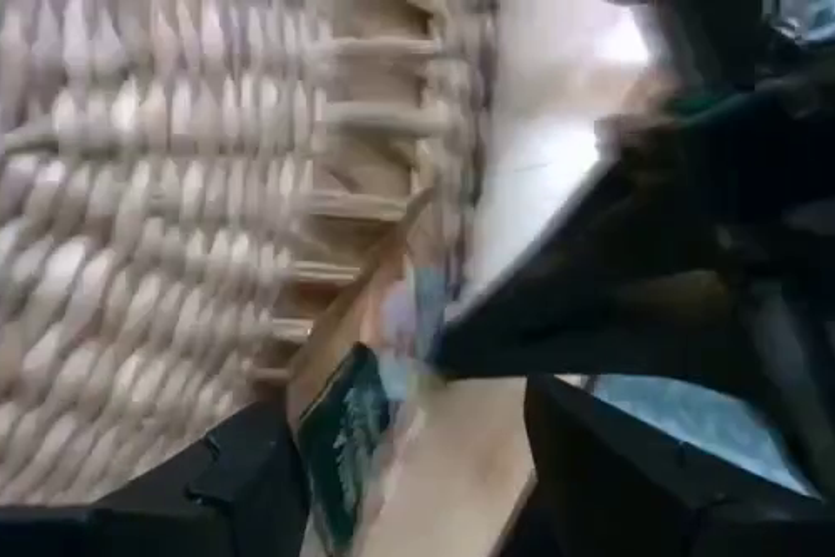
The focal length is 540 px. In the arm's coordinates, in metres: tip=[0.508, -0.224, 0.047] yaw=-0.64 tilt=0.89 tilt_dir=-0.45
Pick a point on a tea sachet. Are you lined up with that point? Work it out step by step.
Tea sachet: at (347, 425)
Going straight down, the gripper lands at: (376, 383)
Gap right in the image ≈ -0.010 m
Gap up in the image ≈ -0.006 m
Image right, in the arm's axes = (cos(yaw), sin(yaw)) = (cos(-0.64), sin(-0.64)) = (0.802, -0.597)
Image up, in the arm's axes = (-sin(yaw), cos(yaw)) = (0.597, 0.802)
Move = gap right × image right + gap up × image up = -0.010 × (0.802, -0.597) + (-0.006) × (0.597, 0.802) = (-0.012, 0.001) m
Goal = tip + move = (0.508, -0.224) + (-0.012, 0.001) = (0.496, -0.223) m
Distance to move = √((-0.012)² + 0.001²) = 0.012 m
Lined up (within 0.02 m)? 0.012 < 0.02, so yes
